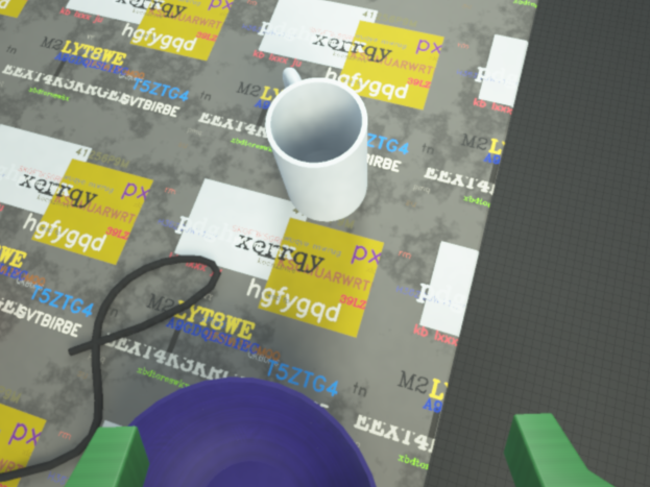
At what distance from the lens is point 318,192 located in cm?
36.3

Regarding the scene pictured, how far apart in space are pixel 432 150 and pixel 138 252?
25.6 centimetres

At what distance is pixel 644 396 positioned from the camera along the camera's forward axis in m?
1.015

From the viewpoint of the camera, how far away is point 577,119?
3.982ft

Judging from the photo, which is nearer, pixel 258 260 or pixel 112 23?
pixel 258 260

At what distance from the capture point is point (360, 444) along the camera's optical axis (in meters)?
0.363

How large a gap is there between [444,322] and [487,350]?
0.743 meters

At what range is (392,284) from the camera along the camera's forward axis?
0.397m

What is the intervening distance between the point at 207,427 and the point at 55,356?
0.460 ft

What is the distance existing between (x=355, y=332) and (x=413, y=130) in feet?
0.581

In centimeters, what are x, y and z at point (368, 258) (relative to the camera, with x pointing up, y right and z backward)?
(-1.2, 3.5, -40.5)

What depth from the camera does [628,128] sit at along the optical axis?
1.196 m

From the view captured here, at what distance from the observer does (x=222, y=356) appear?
15.36 inches

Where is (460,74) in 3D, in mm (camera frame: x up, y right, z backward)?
(148, 119, -450)

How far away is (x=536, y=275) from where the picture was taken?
3.630ft

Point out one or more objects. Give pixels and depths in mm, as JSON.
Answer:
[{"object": "mug", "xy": [319, 136], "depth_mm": 412}]
